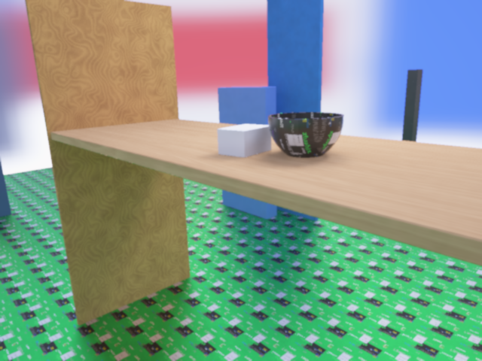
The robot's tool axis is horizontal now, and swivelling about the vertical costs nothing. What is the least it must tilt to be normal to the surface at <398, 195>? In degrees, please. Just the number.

90

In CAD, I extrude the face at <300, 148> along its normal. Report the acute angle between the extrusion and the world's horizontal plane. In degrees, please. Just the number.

37

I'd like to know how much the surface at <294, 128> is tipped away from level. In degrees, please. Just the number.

84

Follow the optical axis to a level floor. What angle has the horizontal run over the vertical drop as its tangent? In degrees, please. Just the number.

75

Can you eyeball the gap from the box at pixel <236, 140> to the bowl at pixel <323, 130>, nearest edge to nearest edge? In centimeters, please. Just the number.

1.4

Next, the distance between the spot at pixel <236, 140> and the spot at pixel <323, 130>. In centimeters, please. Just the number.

19.7

